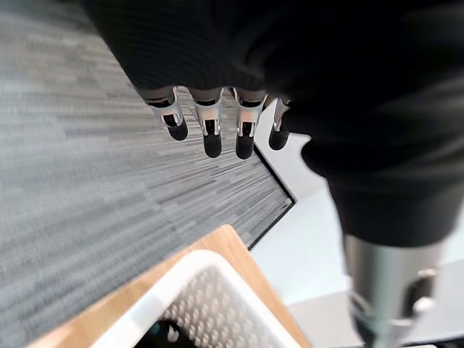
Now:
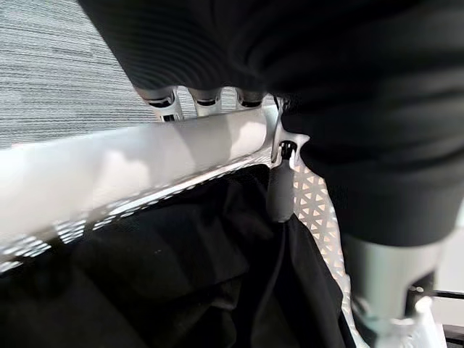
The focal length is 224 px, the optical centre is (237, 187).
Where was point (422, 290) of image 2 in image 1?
on the gripper
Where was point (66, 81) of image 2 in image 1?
out of view
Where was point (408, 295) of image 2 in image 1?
on the gripper
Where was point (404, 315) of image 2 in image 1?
on the gripper
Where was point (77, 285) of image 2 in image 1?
out of view
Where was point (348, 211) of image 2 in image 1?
on the gripper
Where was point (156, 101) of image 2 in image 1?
on the gripper
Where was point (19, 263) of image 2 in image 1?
out of view
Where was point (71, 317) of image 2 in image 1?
out of view
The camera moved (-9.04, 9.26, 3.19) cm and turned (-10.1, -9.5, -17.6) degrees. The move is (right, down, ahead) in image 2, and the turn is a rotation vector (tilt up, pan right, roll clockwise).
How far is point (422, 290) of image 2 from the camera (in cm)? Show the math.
Match in image 1: it moves with the camera, so can't triangulate
Depth by eye ≈ 6.3 cm
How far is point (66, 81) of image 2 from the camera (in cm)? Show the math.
Match in image 1: out of view, so can't triangulate
Depth by eye ≈ 57.0 cm
